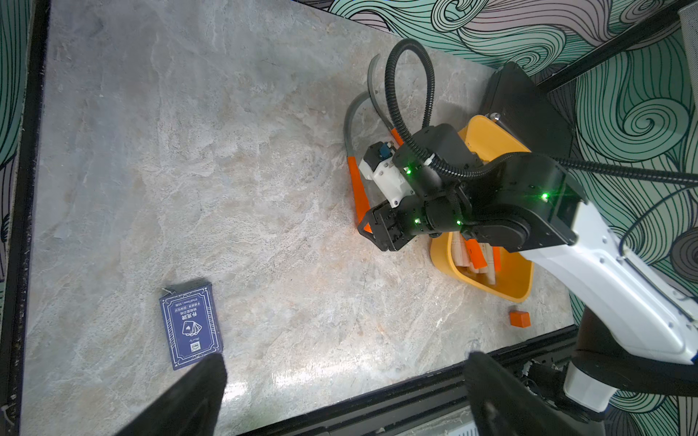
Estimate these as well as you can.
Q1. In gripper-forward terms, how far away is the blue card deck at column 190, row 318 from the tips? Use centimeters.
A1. 18.0

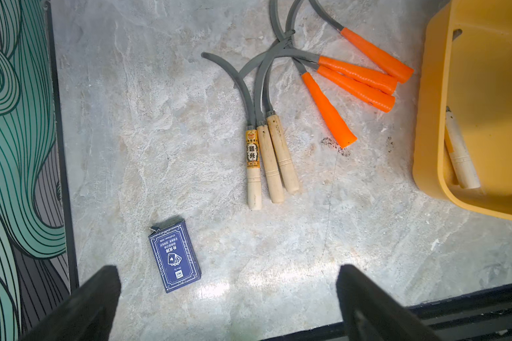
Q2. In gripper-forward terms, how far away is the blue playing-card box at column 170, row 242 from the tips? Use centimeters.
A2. 19.9

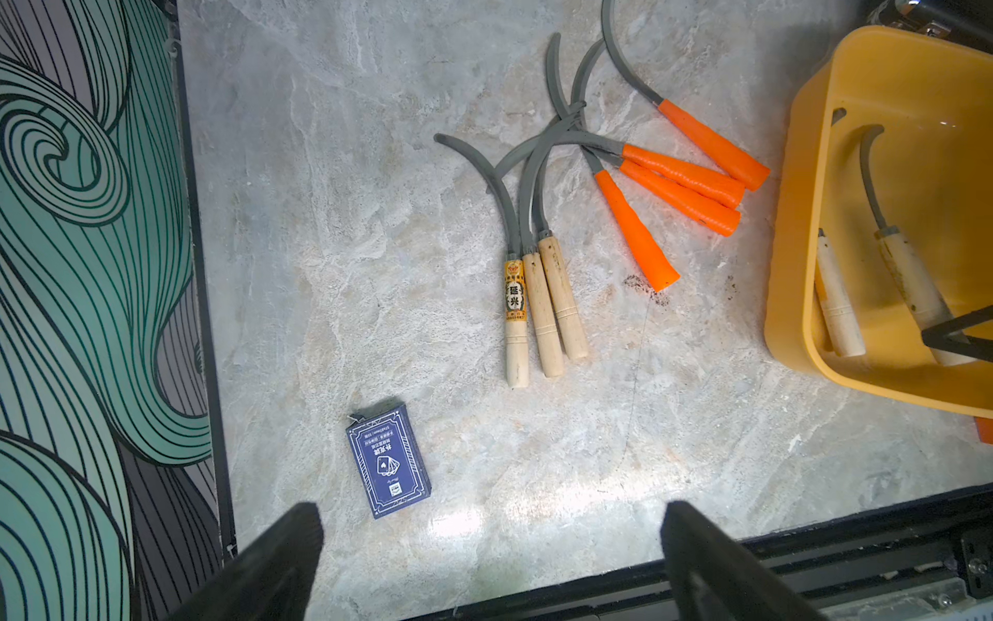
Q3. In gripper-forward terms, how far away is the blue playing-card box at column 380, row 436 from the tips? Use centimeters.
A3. 20.5

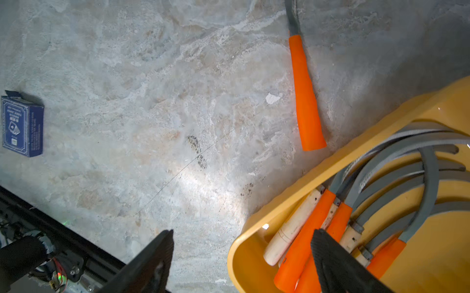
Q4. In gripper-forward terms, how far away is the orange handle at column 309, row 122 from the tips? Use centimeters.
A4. 15.4

